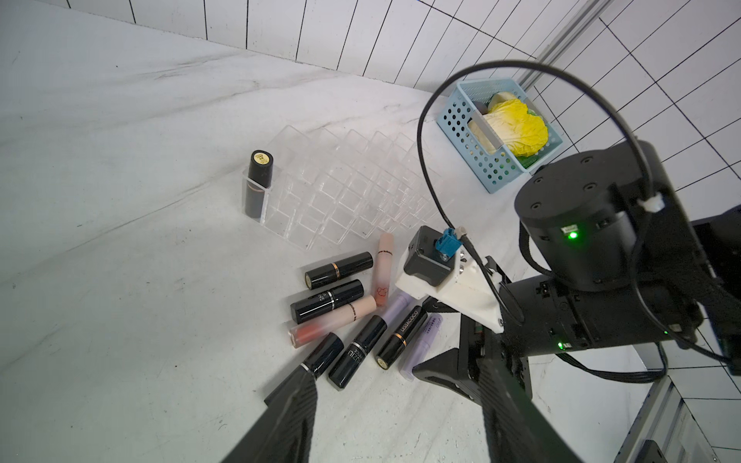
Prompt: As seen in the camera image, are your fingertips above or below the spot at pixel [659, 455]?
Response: above

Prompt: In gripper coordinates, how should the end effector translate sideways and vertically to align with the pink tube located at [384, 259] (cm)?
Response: 0.2 to the right; 8.5 down

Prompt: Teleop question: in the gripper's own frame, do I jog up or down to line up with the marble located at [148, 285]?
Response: down

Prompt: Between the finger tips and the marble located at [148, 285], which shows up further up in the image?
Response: the marble located at [148, 285]

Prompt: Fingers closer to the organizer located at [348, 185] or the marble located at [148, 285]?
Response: marble

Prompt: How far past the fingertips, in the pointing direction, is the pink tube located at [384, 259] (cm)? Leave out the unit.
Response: 21.1

